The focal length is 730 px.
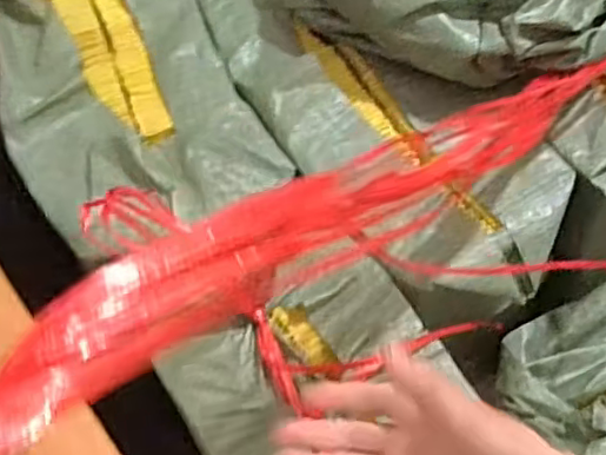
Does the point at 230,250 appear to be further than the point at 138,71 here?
No

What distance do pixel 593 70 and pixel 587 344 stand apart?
333 millimetres

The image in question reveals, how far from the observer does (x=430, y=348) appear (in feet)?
2.317

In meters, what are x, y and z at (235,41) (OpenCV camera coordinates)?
(-0.081, -0.232, 0.910)

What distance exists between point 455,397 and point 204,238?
148 mm

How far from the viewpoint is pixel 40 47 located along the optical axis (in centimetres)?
90.0

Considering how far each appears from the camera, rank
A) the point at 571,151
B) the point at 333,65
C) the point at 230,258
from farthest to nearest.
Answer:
the point at 333,65 > the point at 571,151 > the point at 230,258

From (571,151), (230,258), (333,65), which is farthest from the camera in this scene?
(333,65)

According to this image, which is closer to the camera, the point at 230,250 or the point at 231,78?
the point at 230,250

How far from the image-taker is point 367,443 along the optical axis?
442mm

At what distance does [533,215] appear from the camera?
0.758 m

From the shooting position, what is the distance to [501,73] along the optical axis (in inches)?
32.32

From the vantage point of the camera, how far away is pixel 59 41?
0.910 metres

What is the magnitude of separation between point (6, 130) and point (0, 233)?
195mm

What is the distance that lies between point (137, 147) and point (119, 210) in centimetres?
12.8

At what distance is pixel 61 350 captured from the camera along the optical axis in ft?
1.007

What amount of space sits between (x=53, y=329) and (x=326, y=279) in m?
0.452

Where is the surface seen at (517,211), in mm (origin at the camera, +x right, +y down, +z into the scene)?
(232, -17, 764)

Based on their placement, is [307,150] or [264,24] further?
[264,24]

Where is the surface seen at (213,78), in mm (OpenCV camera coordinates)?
(-105, -181, 886)

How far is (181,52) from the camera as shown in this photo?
908 mm

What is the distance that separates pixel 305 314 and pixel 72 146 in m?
0.326

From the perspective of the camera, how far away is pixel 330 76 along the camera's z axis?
870 millimetres
